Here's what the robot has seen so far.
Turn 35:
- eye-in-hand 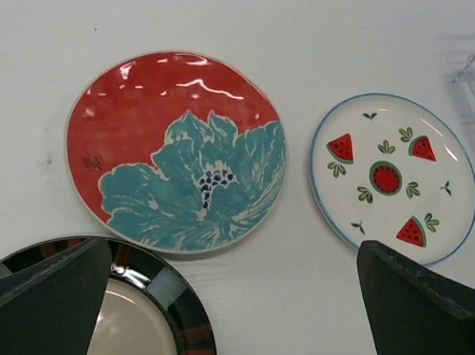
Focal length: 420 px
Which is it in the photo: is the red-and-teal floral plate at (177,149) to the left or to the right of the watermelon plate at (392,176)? Left
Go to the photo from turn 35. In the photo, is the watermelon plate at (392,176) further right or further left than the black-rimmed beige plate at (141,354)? Right
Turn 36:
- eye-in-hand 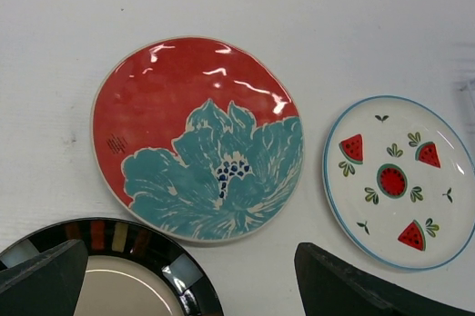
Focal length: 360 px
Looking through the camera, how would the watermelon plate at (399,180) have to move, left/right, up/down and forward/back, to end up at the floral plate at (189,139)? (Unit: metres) 0.242 metres to the left, 0.037 metres up, 0.051 metres back
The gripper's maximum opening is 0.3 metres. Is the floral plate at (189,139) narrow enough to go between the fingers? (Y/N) Y
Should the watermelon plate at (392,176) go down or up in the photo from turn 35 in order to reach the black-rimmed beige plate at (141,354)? Down
